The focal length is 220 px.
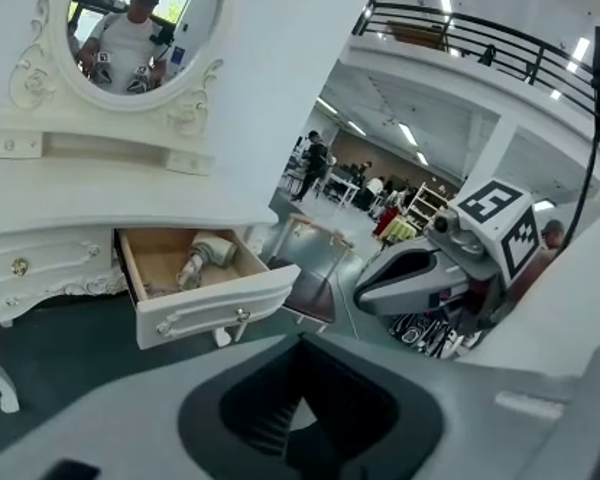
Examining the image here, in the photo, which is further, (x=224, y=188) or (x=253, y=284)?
(x=224, y=188)

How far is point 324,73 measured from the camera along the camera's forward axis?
0.990 m

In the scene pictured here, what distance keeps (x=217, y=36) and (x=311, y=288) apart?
1191 mm

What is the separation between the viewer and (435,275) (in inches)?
7.49

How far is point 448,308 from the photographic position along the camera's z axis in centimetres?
20.7

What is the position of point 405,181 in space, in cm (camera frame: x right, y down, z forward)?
(250.1, -136.8, 478.3)

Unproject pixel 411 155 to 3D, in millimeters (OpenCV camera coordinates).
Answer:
(2649, -1983, 4656)

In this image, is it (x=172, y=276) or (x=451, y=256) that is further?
(x=172, y=276)

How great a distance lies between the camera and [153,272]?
1.543 feet

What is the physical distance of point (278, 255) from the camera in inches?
48.47

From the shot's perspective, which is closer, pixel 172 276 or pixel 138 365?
pixel 172 276

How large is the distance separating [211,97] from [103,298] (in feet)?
3.580

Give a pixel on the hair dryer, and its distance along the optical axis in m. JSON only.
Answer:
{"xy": [198, 259], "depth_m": 0.517}

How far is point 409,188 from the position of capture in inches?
186.00

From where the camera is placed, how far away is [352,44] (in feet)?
8.035

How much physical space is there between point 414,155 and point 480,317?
5.519 metres

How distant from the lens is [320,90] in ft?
3.443

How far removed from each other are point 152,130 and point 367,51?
10.670 feet
